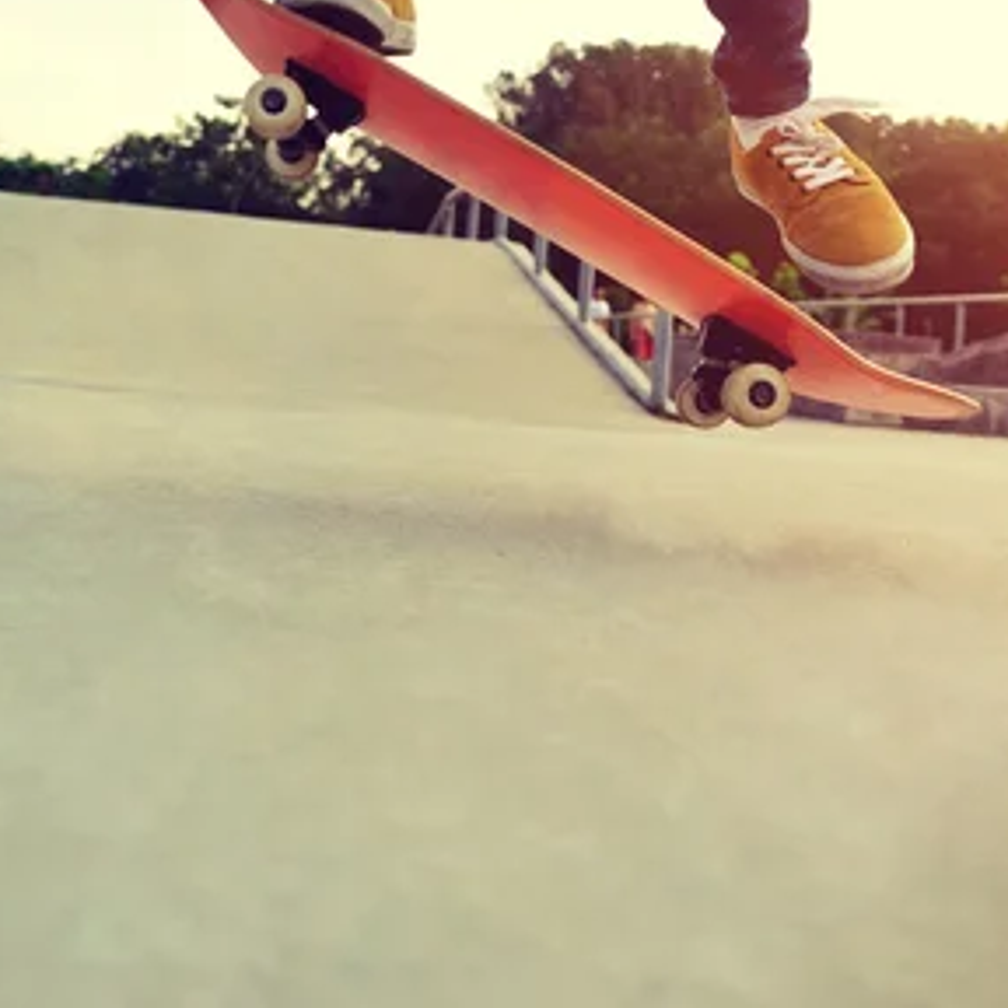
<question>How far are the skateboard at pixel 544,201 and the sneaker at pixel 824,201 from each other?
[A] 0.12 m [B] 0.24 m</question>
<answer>B</answer>
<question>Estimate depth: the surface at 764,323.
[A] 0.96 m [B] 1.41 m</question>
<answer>B</answer>
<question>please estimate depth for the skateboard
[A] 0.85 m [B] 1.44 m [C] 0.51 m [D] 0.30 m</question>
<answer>B</answer>
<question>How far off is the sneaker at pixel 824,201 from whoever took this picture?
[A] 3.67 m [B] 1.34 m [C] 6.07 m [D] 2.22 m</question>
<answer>B</answer>
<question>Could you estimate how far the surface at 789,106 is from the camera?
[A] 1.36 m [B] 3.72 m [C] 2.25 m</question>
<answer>A</answer>
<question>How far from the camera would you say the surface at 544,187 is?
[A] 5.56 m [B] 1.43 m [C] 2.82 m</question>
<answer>B</answer>
